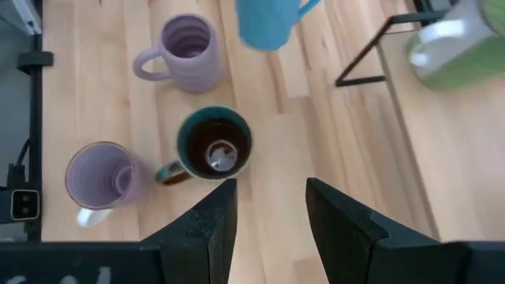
### Tell me the coordinates of the cup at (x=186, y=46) in the camera's frame of reference, where the axes are x right, y down, z forward, in centimeters.
(-10.3, -15.6, 41.4)

### Using camera axes x right, y down, z forward, what displacement in centimeters would take the gripper's fingertips to the white handle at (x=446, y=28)?
(17.1, -12.5, 12.6)

